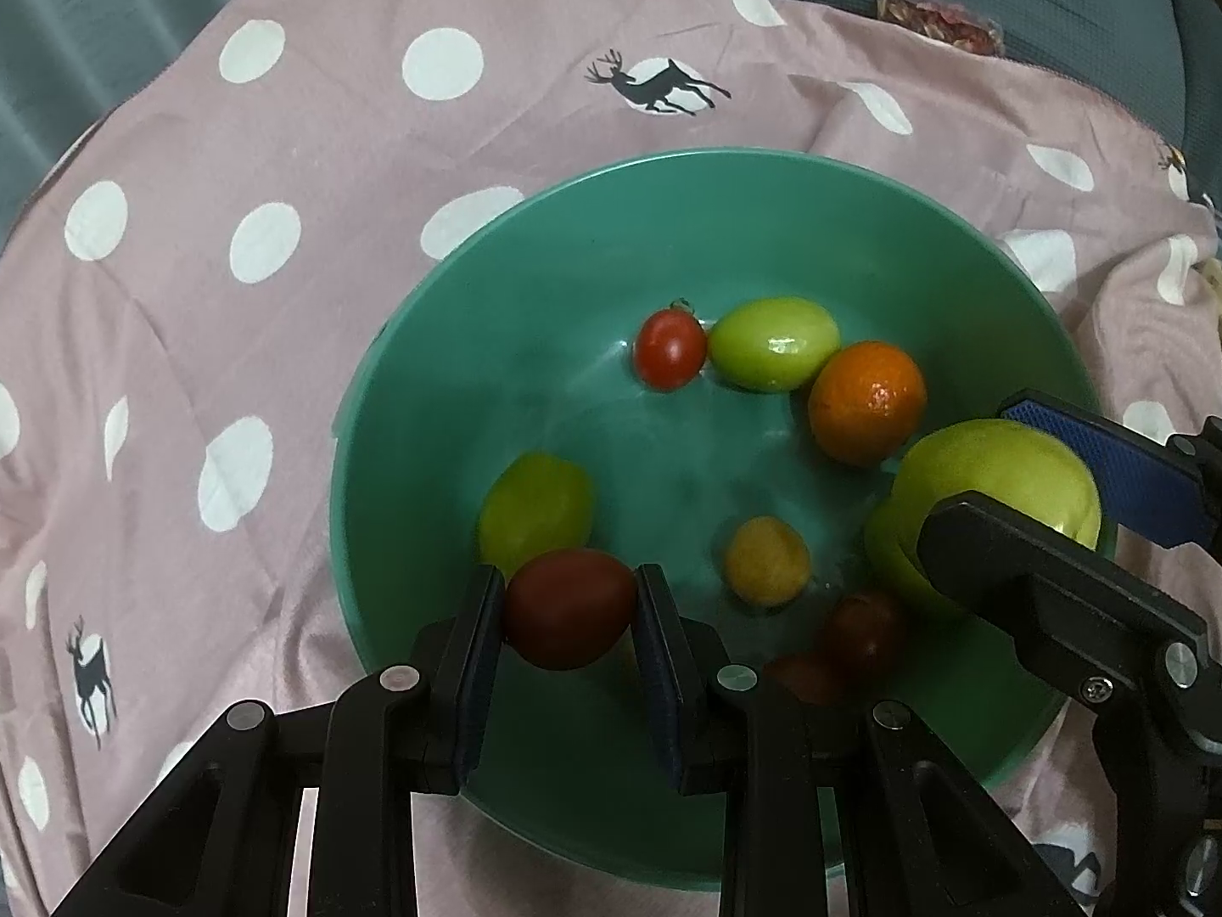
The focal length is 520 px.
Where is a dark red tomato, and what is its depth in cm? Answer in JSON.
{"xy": [569, 608], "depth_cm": 10.4}
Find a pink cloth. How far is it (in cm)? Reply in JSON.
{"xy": [251, 145], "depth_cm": 32.2}
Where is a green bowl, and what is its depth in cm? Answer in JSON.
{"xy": [438, 340], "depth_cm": 16.1}
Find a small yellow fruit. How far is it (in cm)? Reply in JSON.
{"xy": [766, 561], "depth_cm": 14.4}
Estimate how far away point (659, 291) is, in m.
0.197
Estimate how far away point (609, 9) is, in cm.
31.7
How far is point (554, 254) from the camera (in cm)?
17.6
